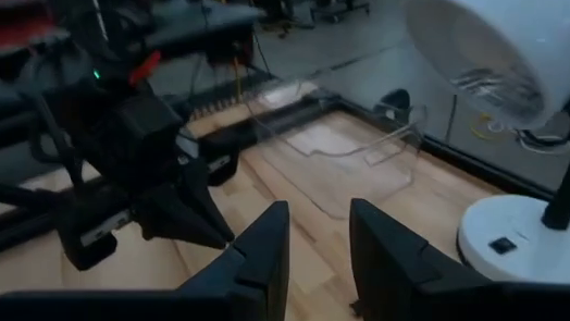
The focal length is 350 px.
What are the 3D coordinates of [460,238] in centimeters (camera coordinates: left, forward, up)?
(-18.8, 38.4, -8.4)

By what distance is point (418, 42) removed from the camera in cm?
30.1

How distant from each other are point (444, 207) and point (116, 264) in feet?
1.370

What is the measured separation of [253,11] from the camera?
36.88 inches

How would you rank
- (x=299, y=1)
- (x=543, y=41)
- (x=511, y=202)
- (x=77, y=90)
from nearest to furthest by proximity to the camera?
(x=543, y=41), (x=77, y=90), (x=511, y=202), (x=299, y=1)

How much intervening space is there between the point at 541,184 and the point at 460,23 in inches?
11.42

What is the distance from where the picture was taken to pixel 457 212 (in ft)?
1.446

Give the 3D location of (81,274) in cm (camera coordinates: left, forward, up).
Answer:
(25.2, 43.2, -14.1)

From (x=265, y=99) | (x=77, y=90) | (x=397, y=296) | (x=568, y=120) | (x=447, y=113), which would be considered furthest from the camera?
(x=447, y=113)

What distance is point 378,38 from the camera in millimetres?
3515

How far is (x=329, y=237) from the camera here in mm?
434

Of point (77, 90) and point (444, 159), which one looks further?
point (444, 159)

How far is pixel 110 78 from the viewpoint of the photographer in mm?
307

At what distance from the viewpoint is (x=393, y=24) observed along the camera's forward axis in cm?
380.3

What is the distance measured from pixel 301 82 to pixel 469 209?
48.6 cm

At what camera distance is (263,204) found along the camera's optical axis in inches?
19.69

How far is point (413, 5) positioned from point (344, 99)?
0.438 m

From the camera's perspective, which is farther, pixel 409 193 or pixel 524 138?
pixel 524 138

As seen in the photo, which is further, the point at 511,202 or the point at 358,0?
the point at 358,0

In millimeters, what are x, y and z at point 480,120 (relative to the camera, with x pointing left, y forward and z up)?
(-1185, 2161, 245)

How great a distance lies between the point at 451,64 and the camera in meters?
0.307

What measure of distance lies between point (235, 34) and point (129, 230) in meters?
0.599

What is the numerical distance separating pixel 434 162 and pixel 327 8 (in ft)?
13.702
